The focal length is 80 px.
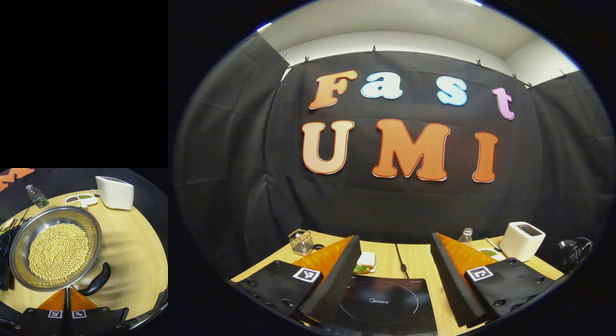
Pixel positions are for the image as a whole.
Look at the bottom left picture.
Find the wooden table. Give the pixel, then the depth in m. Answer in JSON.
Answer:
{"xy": [131, 257], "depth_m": 0.195}

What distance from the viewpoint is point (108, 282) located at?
178 mm

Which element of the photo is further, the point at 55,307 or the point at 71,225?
the point at 71,225

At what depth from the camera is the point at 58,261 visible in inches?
7.90

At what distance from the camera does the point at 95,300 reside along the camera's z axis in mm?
161

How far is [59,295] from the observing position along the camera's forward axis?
0.102 meters

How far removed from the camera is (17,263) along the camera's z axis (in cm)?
18.0

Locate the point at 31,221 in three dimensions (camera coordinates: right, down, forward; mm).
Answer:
(-174, -121, 215)

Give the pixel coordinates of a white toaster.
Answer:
(115,192)

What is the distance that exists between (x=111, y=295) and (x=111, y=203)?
342 mm

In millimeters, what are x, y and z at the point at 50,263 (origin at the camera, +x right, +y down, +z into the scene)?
(-87, 36, 200)

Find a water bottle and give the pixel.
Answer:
(37, 196)

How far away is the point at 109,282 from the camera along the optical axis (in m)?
0.177

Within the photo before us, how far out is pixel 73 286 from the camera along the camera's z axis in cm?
18.3

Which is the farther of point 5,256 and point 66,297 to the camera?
point 5,256

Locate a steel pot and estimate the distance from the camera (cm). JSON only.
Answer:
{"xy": [21, 244], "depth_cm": 21.3}

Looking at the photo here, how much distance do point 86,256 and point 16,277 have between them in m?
0.193

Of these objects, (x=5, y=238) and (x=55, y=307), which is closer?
(x=55, y=307)

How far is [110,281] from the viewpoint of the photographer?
0.583 ft

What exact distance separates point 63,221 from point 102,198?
0.789 ft

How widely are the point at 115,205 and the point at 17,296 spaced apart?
0.546 m
